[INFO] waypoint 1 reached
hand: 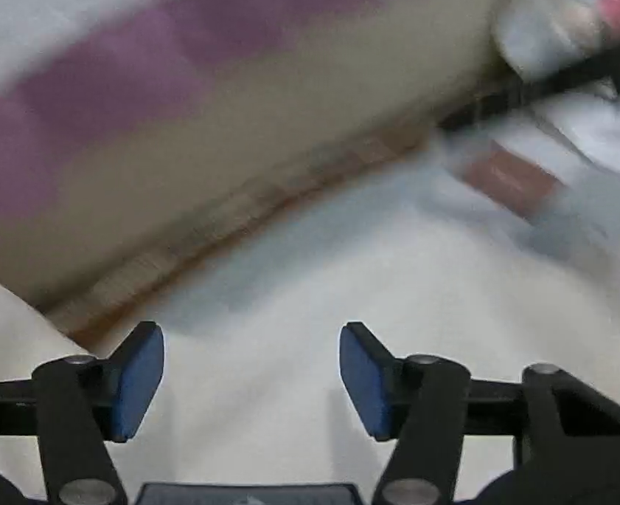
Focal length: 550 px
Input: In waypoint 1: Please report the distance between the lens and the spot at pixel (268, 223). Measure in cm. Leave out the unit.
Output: 30.5
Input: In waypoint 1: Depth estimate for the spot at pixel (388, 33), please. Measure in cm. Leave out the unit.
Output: 32.9
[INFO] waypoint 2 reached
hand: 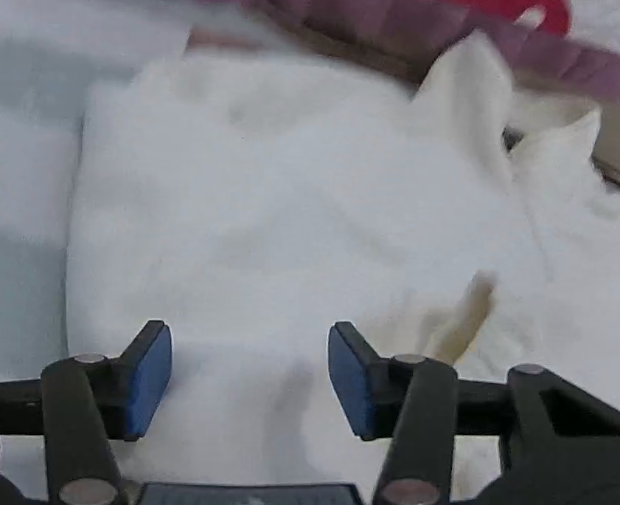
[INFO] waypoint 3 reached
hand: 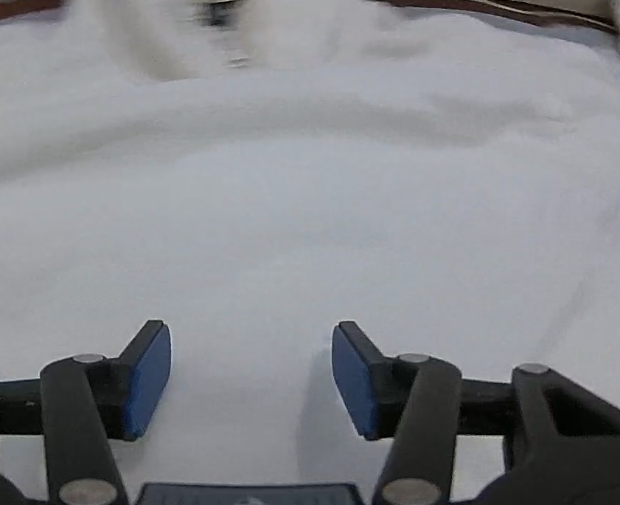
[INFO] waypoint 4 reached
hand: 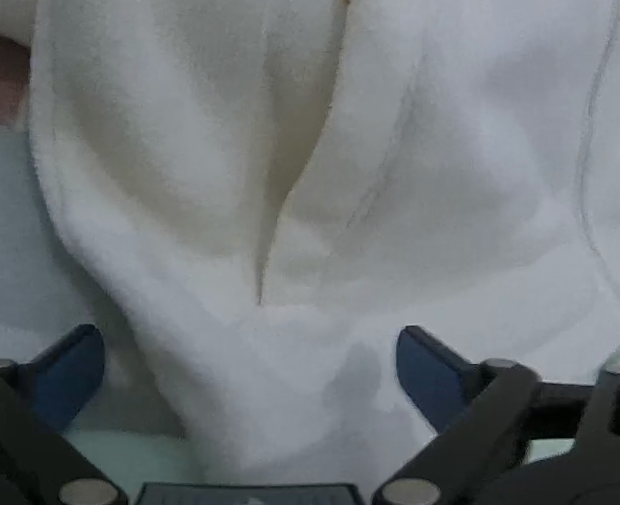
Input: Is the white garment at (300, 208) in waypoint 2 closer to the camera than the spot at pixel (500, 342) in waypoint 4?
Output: No.
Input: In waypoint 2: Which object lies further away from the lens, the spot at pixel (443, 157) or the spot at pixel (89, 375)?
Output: spot at pixel (443, 157)
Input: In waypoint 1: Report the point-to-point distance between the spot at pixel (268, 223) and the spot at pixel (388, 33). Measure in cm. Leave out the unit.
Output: 14.6
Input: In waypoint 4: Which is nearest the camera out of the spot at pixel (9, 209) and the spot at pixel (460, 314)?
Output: spot at pixel (9, 209)
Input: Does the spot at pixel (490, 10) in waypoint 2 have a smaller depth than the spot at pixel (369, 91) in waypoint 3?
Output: No.
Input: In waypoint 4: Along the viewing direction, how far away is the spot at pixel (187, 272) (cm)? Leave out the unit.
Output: 13.9
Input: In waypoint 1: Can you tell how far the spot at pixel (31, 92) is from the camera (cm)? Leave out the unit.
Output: 16.7
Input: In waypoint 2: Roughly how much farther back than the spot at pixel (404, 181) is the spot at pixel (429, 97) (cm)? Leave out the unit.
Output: 5.4
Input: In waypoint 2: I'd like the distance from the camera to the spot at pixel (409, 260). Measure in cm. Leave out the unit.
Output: 28.5
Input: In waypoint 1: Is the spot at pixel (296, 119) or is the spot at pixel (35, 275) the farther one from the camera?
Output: spot at pixel (296, 119)
